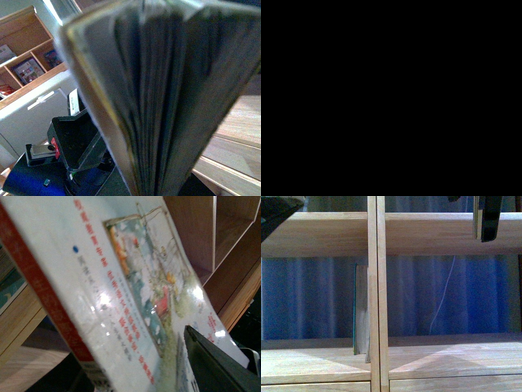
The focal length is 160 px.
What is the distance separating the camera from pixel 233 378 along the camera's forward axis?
0.200 feet

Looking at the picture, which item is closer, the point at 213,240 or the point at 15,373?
the point at 15,373

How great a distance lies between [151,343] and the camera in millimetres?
84

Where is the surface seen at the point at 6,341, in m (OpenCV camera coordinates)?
(-0.186, 0.068, 0.243)

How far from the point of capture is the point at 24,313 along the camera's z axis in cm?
24.7

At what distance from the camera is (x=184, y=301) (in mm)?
131

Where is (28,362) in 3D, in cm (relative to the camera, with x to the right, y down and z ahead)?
(-26.7, 17.4, 42.3)

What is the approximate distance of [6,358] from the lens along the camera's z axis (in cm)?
25.2

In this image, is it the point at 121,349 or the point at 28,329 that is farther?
the point at 28,329

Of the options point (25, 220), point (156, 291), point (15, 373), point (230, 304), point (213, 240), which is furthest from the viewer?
point (230, 304)

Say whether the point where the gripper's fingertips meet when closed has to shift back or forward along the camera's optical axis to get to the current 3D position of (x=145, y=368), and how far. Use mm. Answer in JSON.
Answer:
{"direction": "back", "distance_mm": 28}

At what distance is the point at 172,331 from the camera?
0.104 meters

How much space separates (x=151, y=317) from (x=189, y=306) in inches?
2.26

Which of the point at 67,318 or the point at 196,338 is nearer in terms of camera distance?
the point at 67,318

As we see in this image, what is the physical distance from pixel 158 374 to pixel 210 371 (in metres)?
0.024

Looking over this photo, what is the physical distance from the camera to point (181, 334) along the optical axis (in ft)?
0.365

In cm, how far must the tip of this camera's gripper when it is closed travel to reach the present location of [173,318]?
2.3

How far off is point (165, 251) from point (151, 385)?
98mm

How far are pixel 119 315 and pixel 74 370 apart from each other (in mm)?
27

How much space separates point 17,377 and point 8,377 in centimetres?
1.9

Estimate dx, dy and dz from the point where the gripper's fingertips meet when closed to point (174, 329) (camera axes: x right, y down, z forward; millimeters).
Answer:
(20, 1, 5)

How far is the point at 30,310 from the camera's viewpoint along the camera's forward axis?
0.812 feet

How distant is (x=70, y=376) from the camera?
60 millimetres

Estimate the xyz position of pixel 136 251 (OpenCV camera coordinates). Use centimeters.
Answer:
(0.4, -2.6, 9.5)

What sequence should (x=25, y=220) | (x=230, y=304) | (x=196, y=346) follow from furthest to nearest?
(x=230, y=304), (x=196, y=346), (x=25, y=220)

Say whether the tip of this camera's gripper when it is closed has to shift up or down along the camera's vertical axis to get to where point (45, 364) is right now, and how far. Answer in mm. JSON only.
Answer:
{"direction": "down", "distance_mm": 174}

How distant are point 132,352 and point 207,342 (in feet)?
0.128
